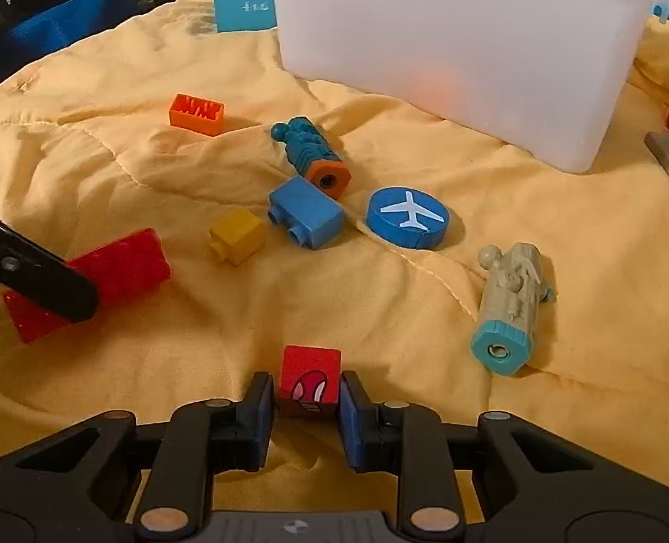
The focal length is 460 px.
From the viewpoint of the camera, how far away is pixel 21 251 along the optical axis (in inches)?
5.20

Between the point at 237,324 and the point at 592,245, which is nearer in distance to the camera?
the point at 237,324

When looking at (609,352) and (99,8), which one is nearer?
(609,352)

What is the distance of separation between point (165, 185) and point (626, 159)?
290 millimetres

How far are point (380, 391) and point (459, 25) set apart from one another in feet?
0.65

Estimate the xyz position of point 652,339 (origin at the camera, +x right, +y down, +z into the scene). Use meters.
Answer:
(0.139, 0.029, 0.165)

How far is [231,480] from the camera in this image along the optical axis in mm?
136

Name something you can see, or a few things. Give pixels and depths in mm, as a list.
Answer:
- white bin (457, 30): 227 mm
- yellow cloth (587, 209): 223 mm
- small red cube (310, 379): 144 mm

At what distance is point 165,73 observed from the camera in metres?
0.32

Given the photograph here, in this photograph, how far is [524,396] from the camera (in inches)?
6.04

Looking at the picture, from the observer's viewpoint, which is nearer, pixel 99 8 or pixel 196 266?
pixel 196 266

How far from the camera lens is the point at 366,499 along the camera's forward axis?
0.434 ft

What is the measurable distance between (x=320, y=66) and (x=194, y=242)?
0.551 ft

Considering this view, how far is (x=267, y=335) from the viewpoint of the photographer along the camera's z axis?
0.17 meters

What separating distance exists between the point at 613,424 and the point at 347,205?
0.15 metres

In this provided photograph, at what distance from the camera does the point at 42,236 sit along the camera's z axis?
20.4 cm

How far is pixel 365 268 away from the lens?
195 millimetres

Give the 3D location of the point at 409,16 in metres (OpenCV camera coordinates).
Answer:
(0.046, -0.147, 0.236)
